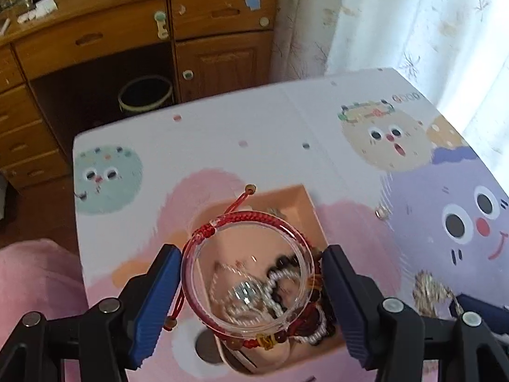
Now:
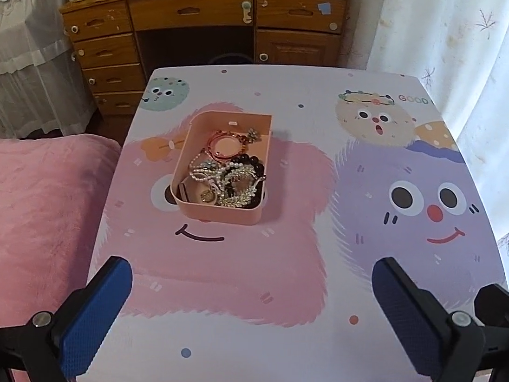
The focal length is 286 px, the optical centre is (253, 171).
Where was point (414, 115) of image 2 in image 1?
[418, 118]
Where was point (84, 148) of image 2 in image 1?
[18, 270]
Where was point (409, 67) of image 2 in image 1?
[376, 56]
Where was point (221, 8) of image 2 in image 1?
[129, 27]
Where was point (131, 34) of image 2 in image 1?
[24, 85]
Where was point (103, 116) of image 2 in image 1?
[17, 190]
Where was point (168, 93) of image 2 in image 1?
[111, 176]
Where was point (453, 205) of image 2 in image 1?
[490, 209]
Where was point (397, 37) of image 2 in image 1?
[364, 26]
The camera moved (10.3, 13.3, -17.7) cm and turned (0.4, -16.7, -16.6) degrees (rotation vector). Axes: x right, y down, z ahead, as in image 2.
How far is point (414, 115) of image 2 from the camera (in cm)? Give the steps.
Match in image 1: (418, 118)
Lens distortion: too large to triangulate
Depth by eye ~ 53.8 cm
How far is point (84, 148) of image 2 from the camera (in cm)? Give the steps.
Match in image 1: (18, 270)
Lens distortion: too large to triangulate
Depth by eye ~ 66.1 cm
